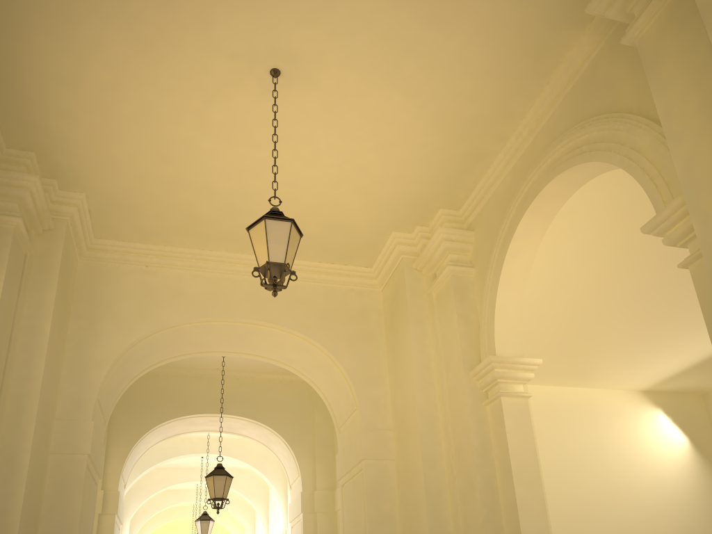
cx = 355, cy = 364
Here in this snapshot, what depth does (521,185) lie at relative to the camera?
684 centimetres

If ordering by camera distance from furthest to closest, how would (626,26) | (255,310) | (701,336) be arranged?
(701,336) > (255,310) > (626,26)

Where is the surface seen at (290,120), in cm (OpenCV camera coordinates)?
(-72, -267, 667)

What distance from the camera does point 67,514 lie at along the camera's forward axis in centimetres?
726

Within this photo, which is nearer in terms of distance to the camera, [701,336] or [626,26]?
[626,26]

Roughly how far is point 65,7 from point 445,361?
18.1 feet

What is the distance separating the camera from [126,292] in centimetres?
854

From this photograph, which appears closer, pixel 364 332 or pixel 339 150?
pixel 339 150

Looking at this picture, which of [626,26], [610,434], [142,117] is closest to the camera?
[626,26]

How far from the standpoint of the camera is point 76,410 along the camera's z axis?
7.75 meters

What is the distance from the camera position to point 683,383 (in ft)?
51.8

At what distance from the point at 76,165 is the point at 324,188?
2.95m

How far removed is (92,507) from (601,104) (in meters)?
7.80

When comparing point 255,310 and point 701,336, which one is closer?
point 255,310

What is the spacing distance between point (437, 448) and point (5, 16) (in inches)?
250

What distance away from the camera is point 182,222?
826 cm

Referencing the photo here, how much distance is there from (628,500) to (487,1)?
12604 millimetres

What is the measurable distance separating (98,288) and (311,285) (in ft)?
9.98

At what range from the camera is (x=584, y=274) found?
1033cm

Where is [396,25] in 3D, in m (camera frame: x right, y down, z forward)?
(0.38, -3.15, 5.66)

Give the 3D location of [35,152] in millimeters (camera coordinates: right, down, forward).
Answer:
(-3643, -2406, 6927)

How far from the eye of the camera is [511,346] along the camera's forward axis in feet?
23.7

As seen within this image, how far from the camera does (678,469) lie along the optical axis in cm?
1553
